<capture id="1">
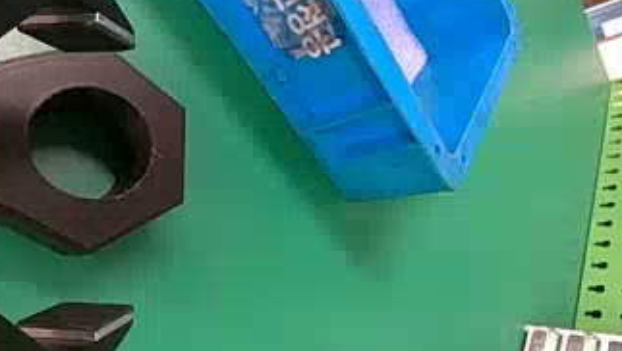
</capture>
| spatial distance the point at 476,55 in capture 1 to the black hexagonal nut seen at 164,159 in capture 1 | 12.7 inches. |
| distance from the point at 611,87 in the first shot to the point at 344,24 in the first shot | 44.3 inches. |
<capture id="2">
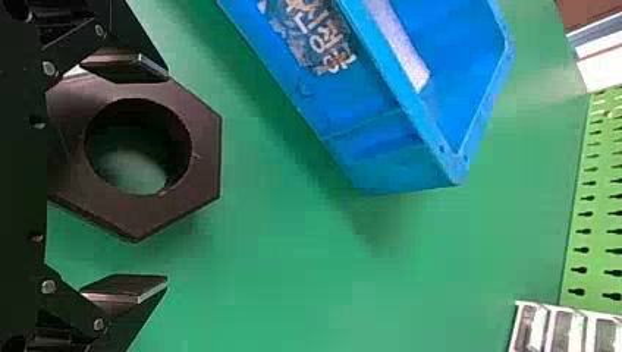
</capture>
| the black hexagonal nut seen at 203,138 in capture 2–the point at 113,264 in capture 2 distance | 3.8 inches. |
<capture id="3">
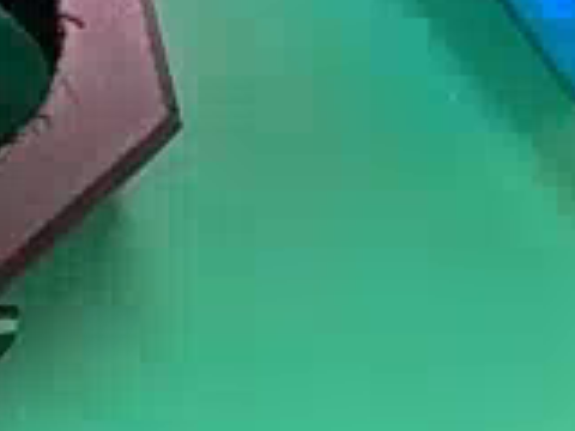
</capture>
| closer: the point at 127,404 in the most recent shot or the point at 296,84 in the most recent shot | The point at 127,404 in the most recent shot. |
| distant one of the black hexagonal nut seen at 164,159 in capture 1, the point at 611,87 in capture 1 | The point at 611,87 in capture 1. |
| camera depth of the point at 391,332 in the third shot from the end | 14.8 inches. |
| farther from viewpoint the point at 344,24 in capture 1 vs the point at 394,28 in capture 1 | The point at 394,28 in capture 1. |
